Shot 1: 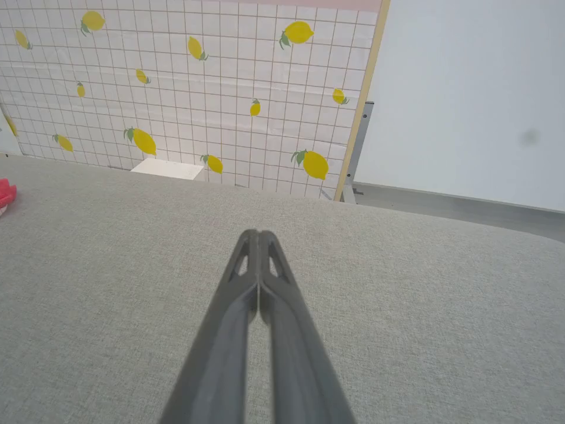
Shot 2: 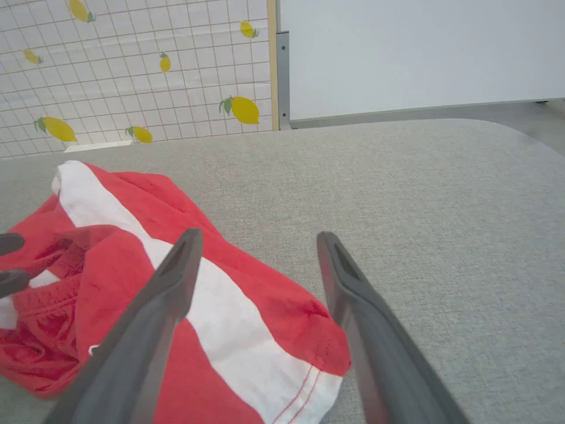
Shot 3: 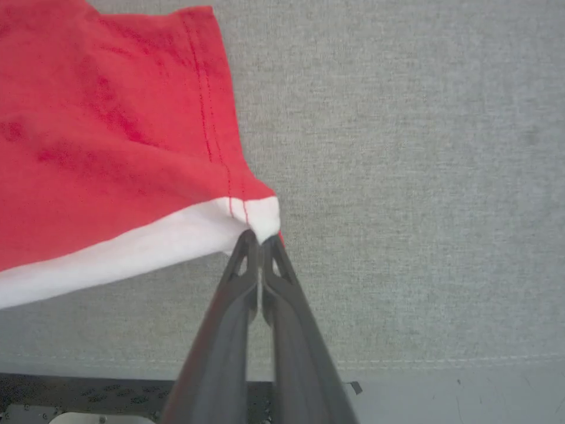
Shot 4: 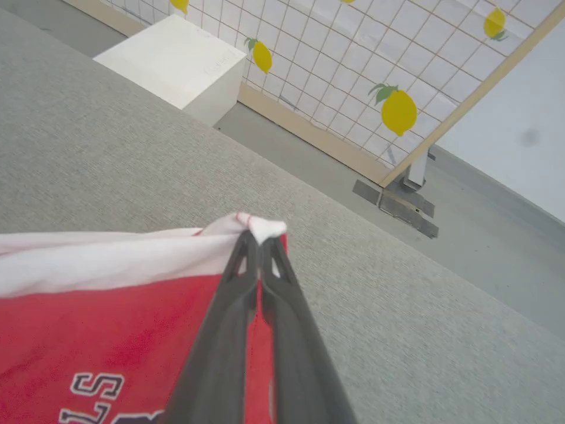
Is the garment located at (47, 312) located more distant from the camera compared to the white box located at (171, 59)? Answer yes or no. no
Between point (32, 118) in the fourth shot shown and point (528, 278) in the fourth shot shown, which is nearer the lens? point (32, 118) in the fourth shot shown
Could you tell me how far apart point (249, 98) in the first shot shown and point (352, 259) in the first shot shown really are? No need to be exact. ~67 cm
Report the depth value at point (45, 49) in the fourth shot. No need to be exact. ~25 cm
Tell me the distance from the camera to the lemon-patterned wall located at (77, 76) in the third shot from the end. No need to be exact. ~75 cm
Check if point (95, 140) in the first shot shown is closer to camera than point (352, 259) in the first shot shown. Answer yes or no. no
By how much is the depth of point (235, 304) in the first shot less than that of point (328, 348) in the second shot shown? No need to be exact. 9 cm
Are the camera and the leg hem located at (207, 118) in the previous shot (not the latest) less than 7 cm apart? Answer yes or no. no
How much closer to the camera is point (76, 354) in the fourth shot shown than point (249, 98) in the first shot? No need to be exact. 72 cm
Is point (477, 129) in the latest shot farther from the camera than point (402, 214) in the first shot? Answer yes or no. yes
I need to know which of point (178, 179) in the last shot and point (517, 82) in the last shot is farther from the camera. point (517, 82) in the last shot
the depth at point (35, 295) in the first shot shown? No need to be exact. ~24 cm
